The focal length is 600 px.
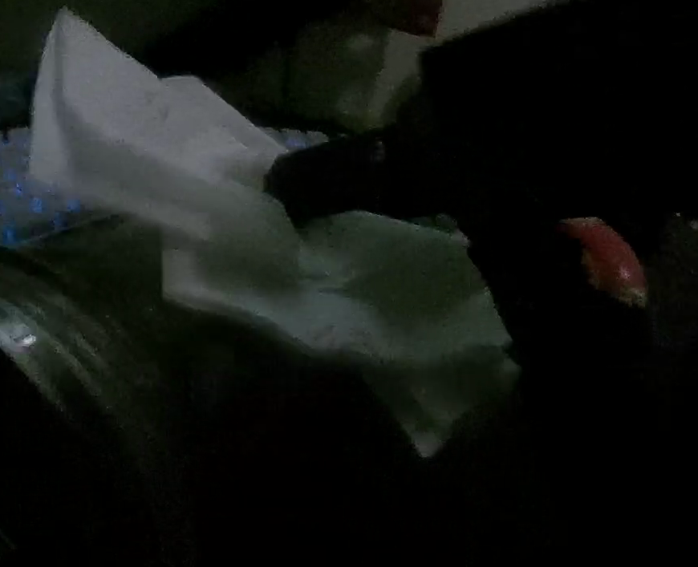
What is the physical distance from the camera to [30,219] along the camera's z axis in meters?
0.256

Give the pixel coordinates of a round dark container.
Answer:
[61,354]

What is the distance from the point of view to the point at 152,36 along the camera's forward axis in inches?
19.07

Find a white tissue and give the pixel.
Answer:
[204,194]

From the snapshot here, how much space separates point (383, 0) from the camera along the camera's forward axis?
1.787ft

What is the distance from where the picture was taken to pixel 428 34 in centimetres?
55.1

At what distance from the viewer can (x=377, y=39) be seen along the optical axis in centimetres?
60.5

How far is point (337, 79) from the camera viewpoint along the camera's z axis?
0.609 m
